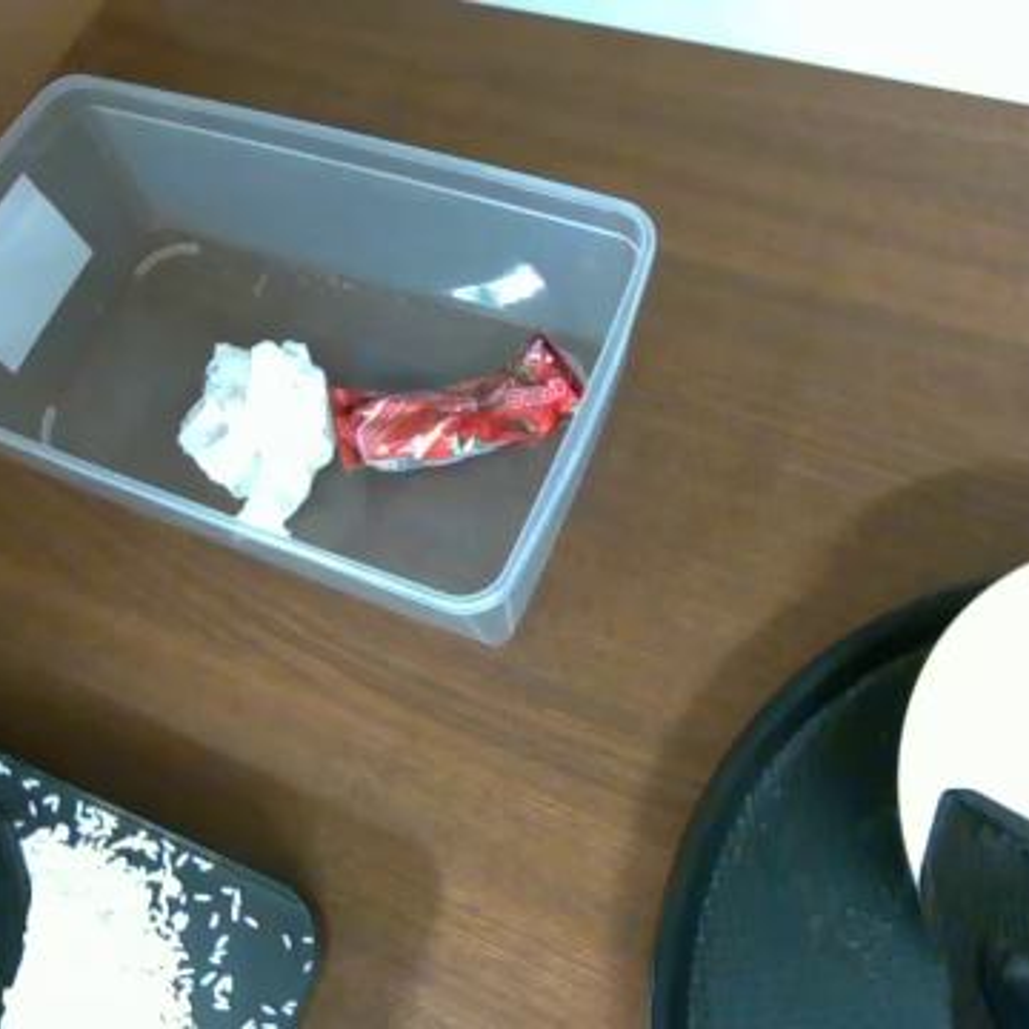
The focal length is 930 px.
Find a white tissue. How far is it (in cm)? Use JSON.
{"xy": [255, 438], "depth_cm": 43.2}
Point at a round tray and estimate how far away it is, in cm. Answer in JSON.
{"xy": [796, 944], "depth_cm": 35.3}
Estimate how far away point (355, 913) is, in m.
0.383
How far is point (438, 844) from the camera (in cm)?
38.9
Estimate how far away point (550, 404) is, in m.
0.426
